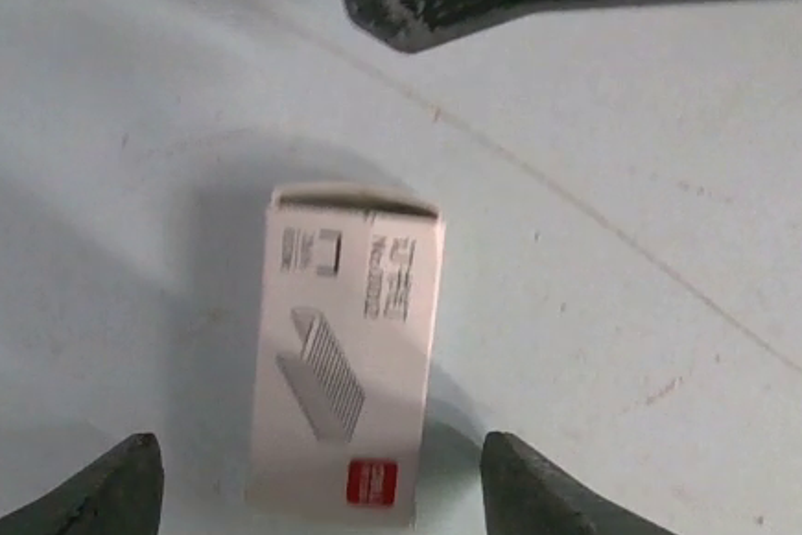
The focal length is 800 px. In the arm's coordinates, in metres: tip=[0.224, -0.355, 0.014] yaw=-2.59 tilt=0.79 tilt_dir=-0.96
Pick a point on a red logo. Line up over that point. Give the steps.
Red logo: at (375, 473)
Going straight down, the gripper lands at: (320, 450)
Gap right in the picture: about 0.010 m
Gap up in the picture: about -0.001 m
Picture right, in the arm's axes = (cos(yaw), sin(yaw)) = (cos(-2.59), sin(-2.59)) = (-0.852, -0.524)
Picture up, in the arm's axes = (-sin(yaw), cos(yaw)) = (0.524, -0.852)
Move = gap right * picture right + gap up * picture up = 0.010 * (-0.852, -0.524) + (-0.001) * (0.524, -0.852) = (-0.009, -0.004) m
Goal = tip + move = (0.224, -0.355) + (-0.009, -0.004) = (0.215, -0.359) m
Distance to move = sqrt((-0.009)^2 + (-0.004)^2) = 0.010 m
Lined up to begin with (within 0.02 m)? 0.010 < 0.02, so yes
